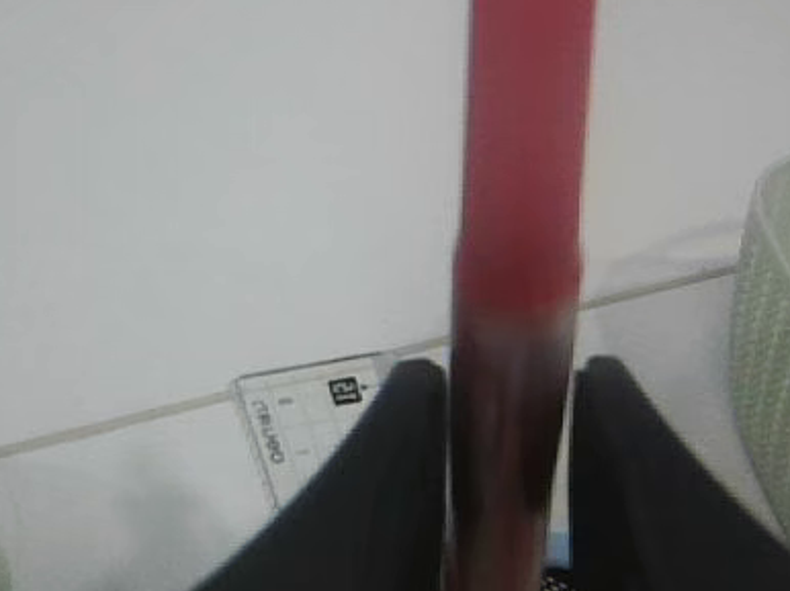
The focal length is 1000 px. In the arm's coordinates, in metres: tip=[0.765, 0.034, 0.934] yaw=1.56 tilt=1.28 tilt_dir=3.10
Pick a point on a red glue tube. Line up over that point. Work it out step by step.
Red glue tube: at (522, 217)
Where the gripper would land: (511, 426)
Error right in the image ~ -0.002 m
Error up in the image ~ 0.000 m
Image right, in the arm's axes = (cos(yaw), sin(yaw)) = (cos(1.56), sin(1.56)) = (0.011, 1.000)
Image up, in the arm's axes = (-sin(yaw), cos(yaw)) = (-1.000, 0.011)
Move = error right * image right + error up * image up = -0.002 * (0.011, 1.000) + 0.000 * (-1.000, 0.011) = (0.000, -0.002) m
Target = tip + move = (0.765, 0.034) + (0.000, -0.002) = (0.765, 0.032) m
Distance to move = sqrt(0.000**2 + (-0.002)**2) = 0.002 m
Already lined up (within 0.02 m)? 0.002 < 0.02, so yes
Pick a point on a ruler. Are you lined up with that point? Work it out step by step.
Ruler: at (316, 412)
Where the gripper would land: (511, 426)
Error right in the image ~ -0.044 m
Error up in the image ~ 0.143 m
Image right, in the arm's axes = (cos(yaw), sin(yaw)) = (cos(1.56), sin(1.56)) = (0.011, 1.000)
Image up, in the arm's axes = (-sin(yaw), cos(yaw)) = (-1.000, 0.011)
Move = error right * image right + error up * image up = -0.044 * (0.011, 1.000) + 0.143 * (-1.000, 0.011) = (-0.143, -0.042) m
Target = tip + move = (0.765, 0.034) + (-0.143, -0.042) = (0.622, -0.008) m
Distance to move = sqrt((-0.143)**2 + (-0.042)**2) = 0.149 m
Lined up (within 0.02 m)? 0.149 >= 0.02, so no
